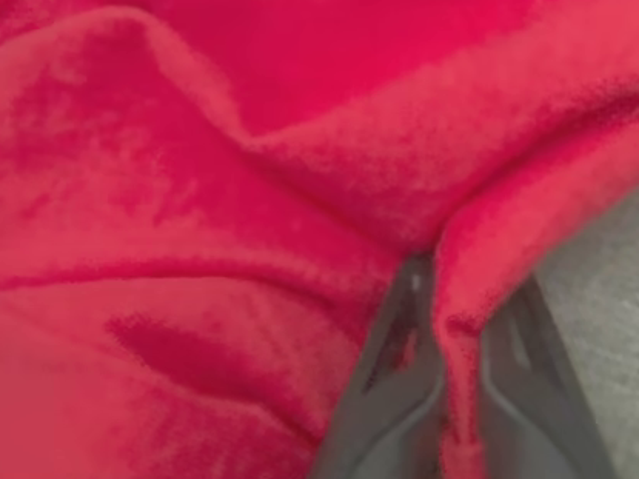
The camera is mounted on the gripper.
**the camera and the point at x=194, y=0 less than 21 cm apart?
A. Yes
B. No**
A. Yes

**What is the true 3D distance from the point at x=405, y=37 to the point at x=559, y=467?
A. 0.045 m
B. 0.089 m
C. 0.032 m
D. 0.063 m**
D. 0.063 m

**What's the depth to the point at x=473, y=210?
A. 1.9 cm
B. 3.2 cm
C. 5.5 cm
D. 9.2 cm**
D. 9.2 cm

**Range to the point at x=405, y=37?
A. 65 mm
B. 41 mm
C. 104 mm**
C. 104 mm

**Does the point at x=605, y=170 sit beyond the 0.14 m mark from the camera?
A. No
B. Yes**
A. No

